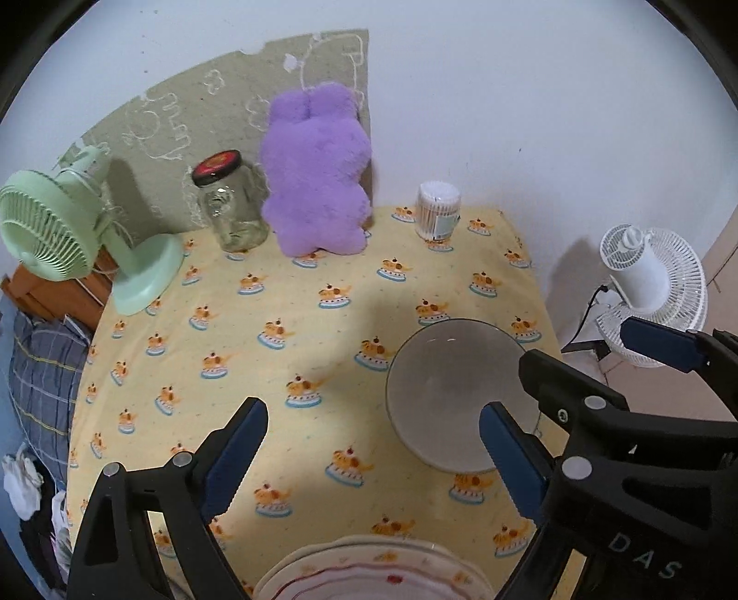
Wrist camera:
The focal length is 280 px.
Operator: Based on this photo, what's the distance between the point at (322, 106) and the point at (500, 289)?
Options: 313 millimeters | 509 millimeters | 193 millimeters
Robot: 313 millimeters
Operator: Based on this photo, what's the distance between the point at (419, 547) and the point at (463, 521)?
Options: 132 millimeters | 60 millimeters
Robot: 60 millimeters
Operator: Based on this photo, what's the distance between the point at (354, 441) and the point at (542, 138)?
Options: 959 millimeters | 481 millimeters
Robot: 481 millimeters
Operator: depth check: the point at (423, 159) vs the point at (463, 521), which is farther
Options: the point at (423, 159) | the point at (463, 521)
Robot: the point at (423, 159)
